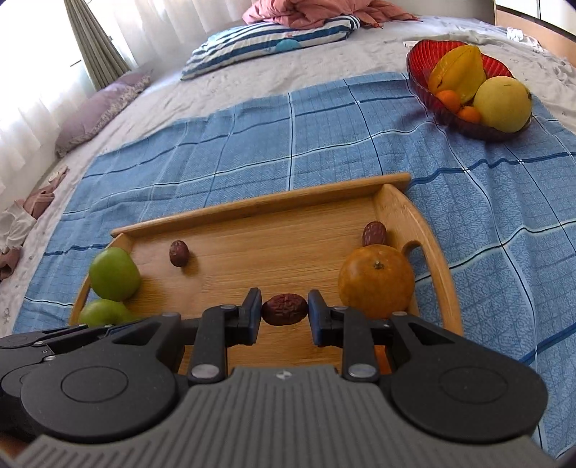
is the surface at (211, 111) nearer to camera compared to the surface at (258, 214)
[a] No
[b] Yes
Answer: a
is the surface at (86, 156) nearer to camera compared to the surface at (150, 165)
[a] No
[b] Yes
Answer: a
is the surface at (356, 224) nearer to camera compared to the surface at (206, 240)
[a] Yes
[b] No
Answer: a
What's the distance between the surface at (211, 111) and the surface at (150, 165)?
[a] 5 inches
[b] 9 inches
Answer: b
